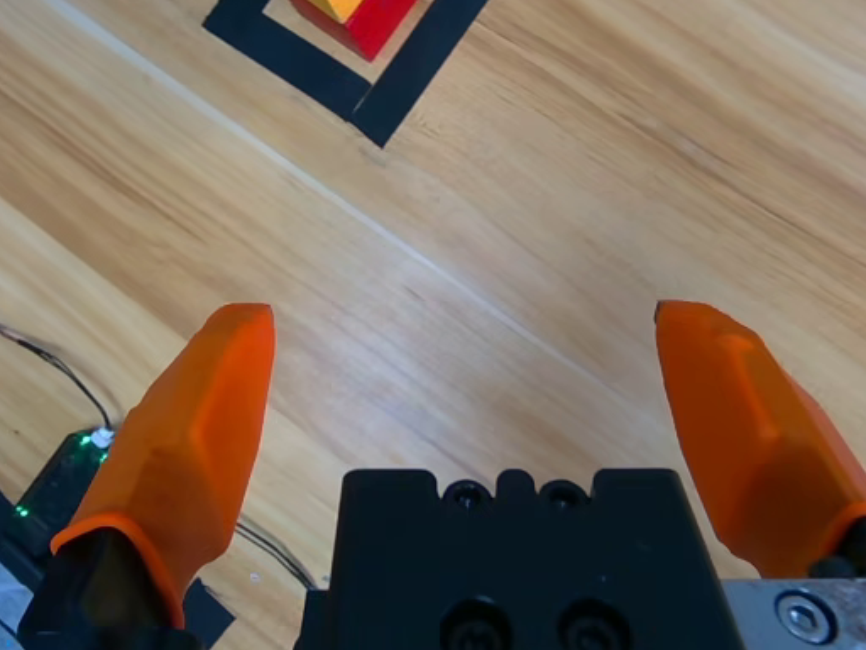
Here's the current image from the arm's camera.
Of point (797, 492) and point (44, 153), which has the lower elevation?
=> point (44, 153)
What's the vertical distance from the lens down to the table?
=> 0.281 meters
